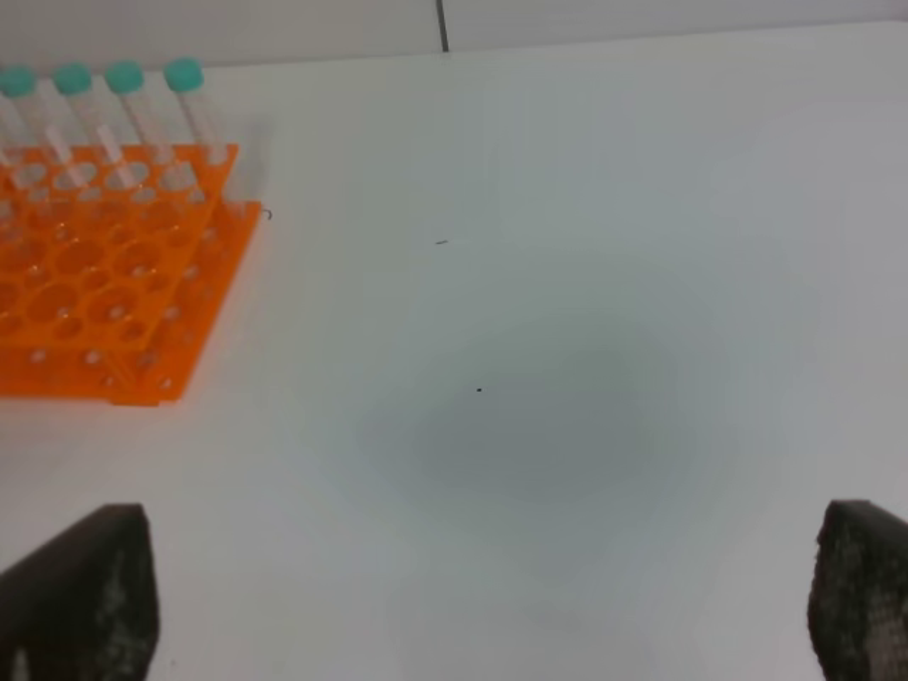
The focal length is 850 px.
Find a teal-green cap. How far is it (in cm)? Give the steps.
Pixel: (185, 77)
Edge pixels: (166, 79), (202, 70)
Size in pixels = sqrt((202 - 166)**2 + (79 - 70)**2) = 37 px
True size ~ 2.1 cm
Depth = focal length * true size / size in pixels = 850 * 2.1 / 37 = 48.2 cm
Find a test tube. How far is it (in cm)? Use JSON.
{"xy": [71, 78], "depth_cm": 50.6}
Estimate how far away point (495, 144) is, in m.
0.615
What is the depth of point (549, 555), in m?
0.401
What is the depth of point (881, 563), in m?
0.103
